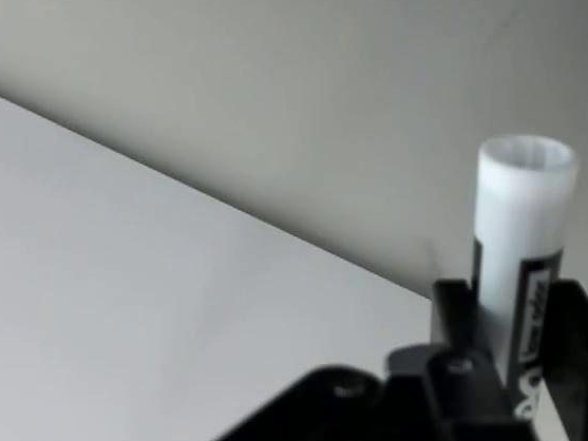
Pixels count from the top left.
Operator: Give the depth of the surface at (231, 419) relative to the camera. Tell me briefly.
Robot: Somewhere near 17.3 in.
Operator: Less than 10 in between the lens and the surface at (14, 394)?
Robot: No
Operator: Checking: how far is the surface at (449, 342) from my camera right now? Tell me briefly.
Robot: 5.6 in, roughly.
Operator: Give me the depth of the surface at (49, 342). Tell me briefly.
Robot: Depth: 18.0 in.
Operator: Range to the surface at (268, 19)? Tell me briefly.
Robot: 28.2 in or so.
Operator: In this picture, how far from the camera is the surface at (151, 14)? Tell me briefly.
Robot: It's 27.6 in away.
